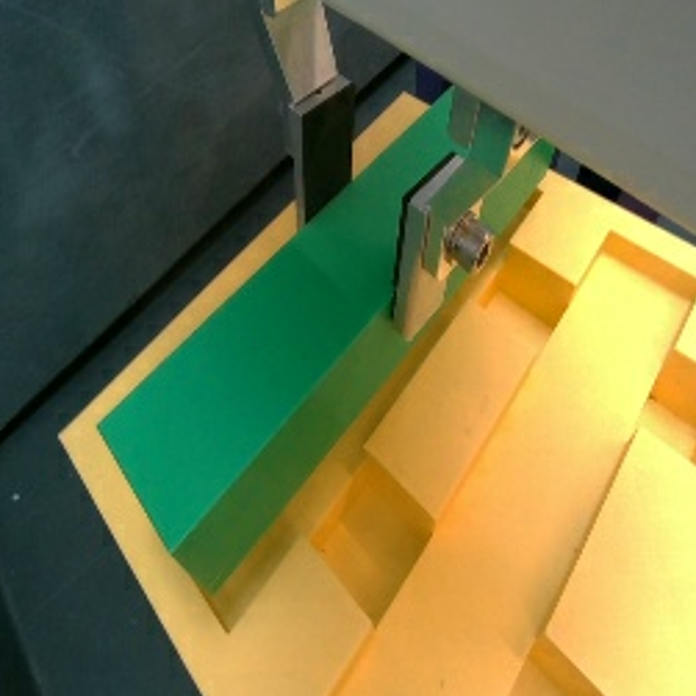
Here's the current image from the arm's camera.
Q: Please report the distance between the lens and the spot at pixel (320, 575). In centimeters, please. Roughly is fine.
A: 14
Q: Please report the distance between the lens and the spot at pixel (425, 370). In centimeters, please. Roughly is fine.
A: 18
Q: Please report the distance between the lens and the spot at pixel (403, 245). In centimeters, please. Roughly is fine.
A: 11
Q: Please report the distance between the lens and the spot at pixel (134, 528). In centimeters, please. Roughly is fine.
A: 16
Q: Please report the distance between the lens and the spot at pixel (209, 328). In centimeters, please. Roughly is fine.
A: 12
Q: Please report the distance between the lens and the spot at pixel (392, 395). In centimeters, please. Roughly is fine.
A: 18
